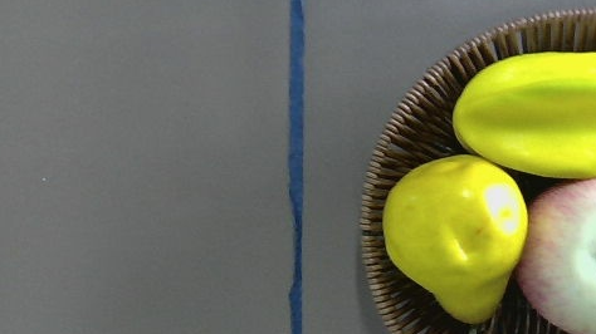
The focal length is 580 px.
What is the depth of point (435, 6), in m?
0.366
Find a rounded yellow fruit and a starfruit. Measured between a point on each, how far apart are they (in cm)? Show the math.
Rounded yellow fruit: pixel (455, 214), depth ~ 27.6 cm
Starfruit: pixel (546, 113), depth ~ 28.4 cm
Gap across the image ~ 6.7 cm
Depth gap = 28.4 - 27.6 = 0.8 cm
Distance = sqrt(gap across the image**2 + depth gap**2) = sqrt(6.7**2 + 0.8**2) = 6.7 cm
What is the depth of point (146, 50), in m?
0.405
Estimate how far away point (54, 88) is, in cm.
41.8
